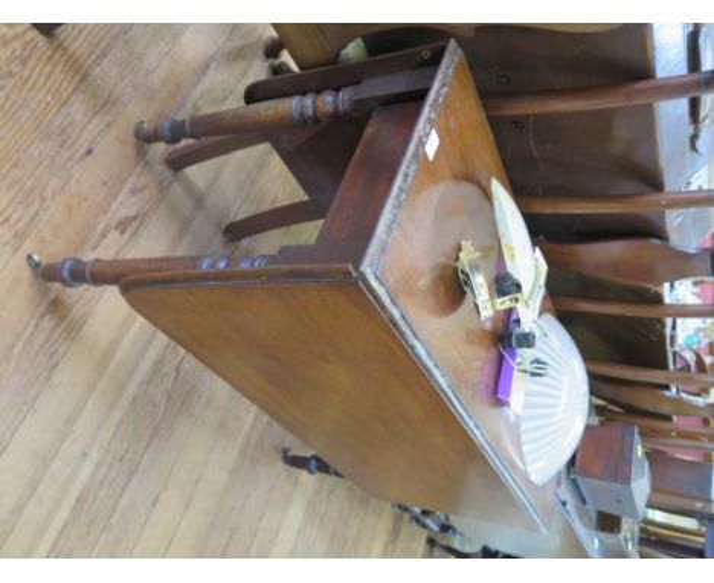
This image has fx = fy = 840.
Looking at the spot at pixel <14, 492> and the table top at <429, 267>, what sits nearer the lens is the table top at <429, 267>.
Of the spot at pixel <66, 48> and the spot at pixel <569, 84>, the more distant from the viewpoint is the spot at pixel <66, 48>.
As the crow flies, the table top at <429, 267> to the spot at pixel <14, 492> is 1.06 m.
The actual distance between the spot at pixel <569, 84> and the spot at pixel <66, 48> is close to 1.10 m.
